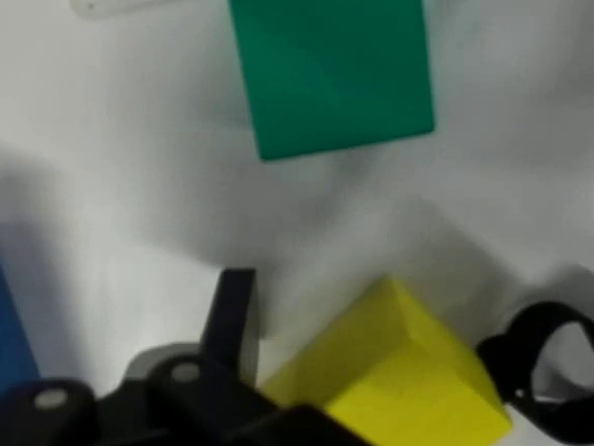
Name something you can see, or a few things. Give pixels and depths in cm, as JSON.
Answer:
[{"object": "yellow block", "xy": [412, 380], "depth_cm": 13.7}]

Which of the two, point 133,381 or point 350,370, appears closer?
point 133,381

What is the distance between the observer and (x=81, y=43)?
143 millimetres

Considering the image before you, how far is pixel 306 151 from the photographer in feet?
0.401

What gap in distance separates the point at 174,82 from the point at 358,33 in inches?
1.81

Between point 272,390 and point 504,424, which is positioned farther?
point 272,390

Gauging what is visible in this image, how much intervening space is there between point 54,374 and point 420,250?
0.084 m

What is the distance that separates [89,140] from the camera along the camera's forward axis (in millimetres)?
150

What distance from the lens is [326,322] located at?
0.166 m

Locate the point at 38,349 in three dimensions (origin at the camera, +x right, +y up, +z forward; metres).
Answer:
(-0.056, -0.027, 0.166)

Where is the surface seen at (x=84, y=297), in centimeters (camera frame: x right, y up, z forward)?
(-4.5, -1.6, 16.2)

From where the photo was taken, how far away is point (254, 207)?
15.6 centimetres

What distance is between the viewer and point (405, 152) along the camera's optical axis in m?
0.152

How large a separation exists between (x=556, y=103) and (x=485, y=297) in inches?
1.74

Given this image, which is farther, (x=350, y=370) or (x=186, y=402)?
(x=350, y=370)

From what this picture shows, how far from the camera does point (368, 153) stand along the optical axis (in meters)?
0.152

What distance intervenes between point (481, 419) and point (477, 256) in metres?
0.036

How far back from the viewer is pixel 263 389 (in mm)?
168
